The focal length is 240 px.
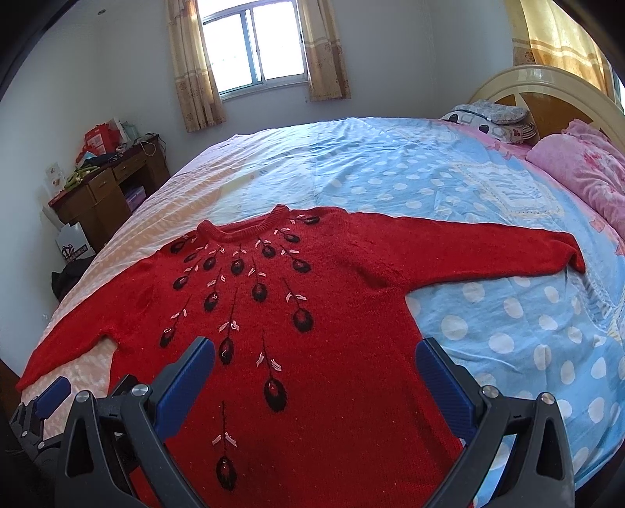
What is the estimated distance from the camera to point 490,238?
0.916ft

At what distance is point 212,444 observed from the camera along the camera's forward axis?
5.73 inches

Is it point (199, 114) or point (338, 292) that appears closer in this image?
point (338, 292)

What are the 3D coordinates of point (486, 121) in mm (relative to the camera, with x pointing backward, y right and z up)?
(-866, 937, 804)

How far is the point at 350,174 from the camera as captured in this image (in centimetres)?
50.1

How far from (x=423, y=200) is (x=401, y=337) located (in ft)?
0.938

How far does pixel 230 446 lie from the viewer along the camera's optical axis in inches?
5.69

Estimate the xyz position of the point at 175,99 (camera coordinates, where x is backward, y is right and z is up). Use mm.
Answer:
(-1503, -1276, 1553)

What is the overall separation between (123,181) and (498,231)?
230.1 centimetres

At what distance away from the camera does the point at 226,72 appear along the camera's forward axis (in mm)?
1490

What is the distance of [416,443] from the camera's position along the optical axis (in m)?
0.131

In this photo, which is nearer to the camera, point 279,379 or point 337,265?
point 279,379

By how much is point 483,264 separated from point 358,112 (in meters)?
2.037

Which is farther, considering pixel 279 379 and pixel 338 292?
pixel 338 292

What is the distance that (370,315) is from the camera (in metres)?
0.218

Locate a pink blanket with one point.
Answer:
(582, 172)

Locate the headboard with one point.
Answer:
(547,94)

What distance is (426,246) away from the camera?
282mm

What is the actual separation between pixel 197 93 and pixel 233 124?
465 millimetres
